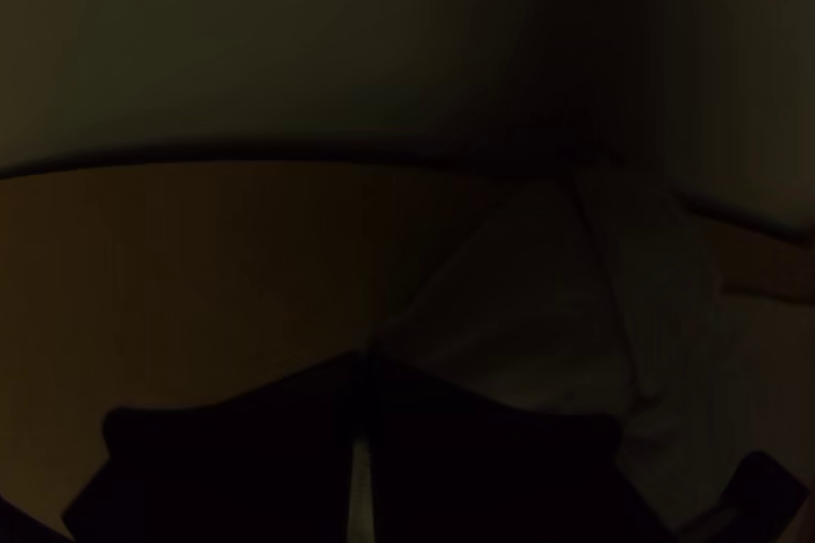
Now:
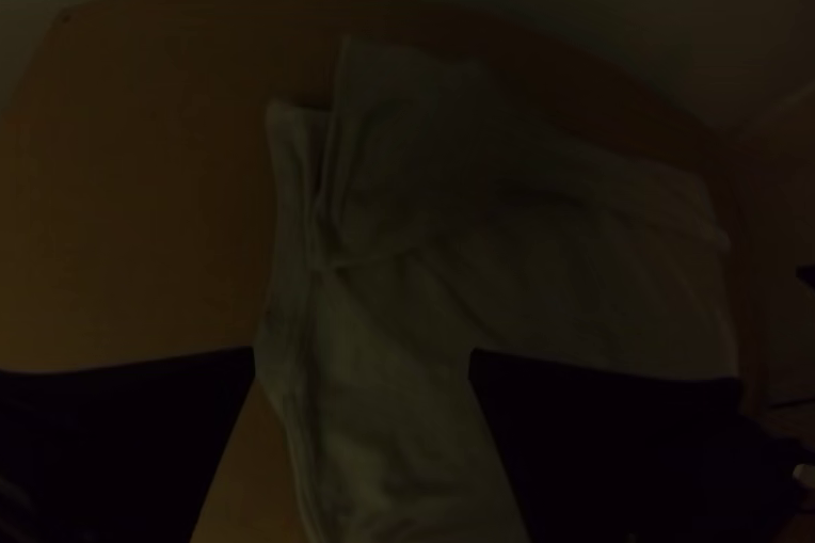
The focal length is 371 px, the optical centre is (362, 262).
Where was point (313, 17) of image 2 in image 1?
[317, 253]
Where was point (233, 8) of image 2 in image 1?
[150, 215]
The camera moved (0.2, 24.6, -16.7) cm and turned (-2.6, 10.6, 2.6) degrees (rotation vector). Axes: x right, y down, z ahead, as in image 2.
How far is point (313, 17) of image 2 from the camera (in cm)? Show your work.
Match in image 1: (317, 253)
Lens distortion: too large to triangulate
Depth ≈ 32.1 cm
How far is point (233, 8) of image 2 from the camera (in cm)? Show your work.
Match in image 1: (150, 215)
Lens distortion: too large to triangulate
Depth ≈ 30.6 cm
